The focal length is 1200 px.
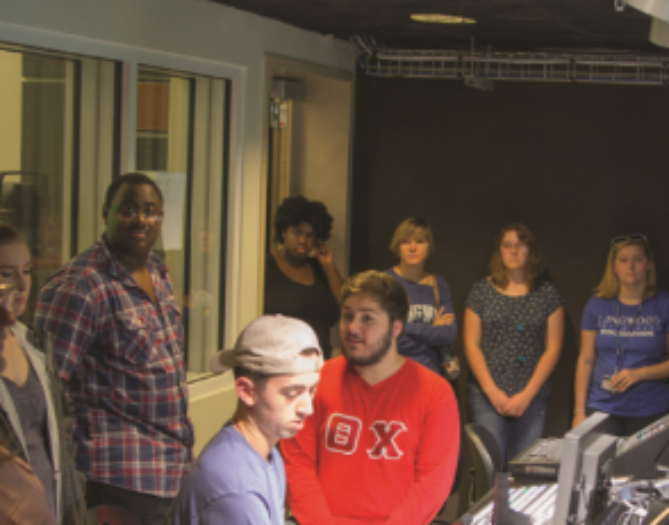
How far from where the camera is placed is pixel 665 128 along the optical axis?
7.56 metres

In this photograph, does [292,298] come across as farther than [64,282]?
Yes

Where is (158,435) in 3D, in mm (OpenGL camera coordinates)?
(-589, -578, -3983)

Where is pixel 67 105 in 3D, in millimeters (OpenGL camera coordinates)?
(-1159, 676, -5296)

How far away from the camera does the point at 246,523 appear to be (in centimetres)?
234

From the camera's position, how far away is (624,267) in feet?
21.7

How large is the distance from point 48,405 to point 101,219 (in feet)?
8.09

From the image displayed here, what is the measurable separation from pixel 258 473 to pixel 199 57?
395cm

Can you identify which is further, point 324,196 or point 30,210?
point 324,196

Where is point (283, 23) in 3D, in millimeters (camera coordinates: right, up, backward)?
(-291, 1357, -6995)

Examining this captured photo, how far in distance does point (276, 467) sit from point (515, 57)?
17.1 feet

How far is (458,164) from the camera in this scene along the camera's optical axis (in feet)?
26.2

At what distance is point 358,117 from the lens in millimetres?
8187

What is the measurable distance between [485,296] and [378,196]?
4.69ft

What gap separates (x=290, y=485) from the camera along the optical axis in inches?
140

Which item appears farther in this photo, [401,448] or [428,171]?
[428,171]

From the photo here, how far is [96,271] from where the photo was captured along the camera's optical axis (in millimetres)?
3896

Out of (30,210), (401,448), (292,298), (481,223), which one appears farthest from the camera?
(481,223)

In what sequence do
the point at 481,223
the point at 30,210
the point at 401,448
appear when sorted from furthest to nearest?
the point at 481,223, the point at 30,210, the point at 401,448

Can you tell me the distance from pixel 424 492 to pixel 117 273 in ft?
4.06

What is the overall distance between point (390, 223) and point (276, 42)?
5.59 ft

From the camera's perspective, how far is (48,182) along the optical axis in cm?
515

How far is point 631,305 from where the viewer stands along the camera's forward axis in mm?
6682
